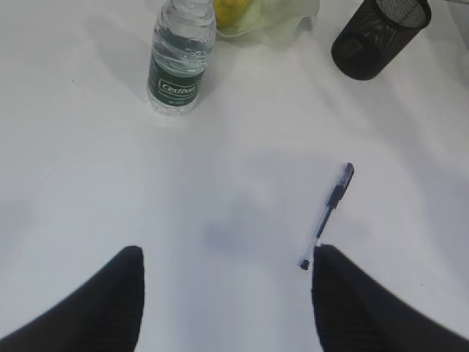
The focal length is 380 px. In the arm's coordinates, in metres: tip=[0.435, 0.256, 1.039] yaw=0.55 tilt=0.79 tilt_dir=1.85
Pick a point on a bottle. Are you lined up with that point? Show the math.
Bottle: pixel (183, 42)
Spot straight below the gripper: (150, 309)
Offset right in the image: about 0.000 m
Offset up in the image: about 0.220 m
Image right, in the arm's axes = (cos(yaw), sin(yaw)) = (cos(0.55), sin(0.55)) = (0.853, 0.523)
Image up, in the arm's axes = (-sin(yaw), cos(yaw)) = (-0.523, 0.853)
Move = offset right * image right + offset up * image up = 0.000 * (0.853, 0.523) + 0.220 * (-0.523, 0.853) = (-0.115, 0.188) m
New position = tip + move = (0.435, 0.256) + (-0.115, 0.188) = (0.320, 0.444) m
Distance to move = sqrt((-0.115)^2 + 0.188^2) = 0.220 m
Lined up (within 0.02 m)? 0.220 >= 0.02, so no
